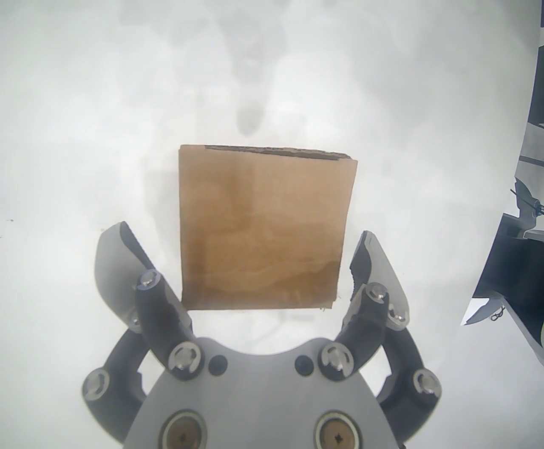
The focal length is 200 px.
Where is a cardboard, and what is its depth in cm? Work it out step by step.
Location: (263, 217)
Edges: (180, 227), (344, 227)
Size in the image = 344 - 180 = 164 px
Actual size ≈ 7.8 cm
Depth = focal length × actual size / size in the image = 200 × 7.8 / 164 = 9.5 cm
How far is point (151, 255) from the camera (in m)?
0.17
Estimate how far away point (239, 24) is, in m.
0.15
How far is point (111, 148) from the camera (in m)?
0.15
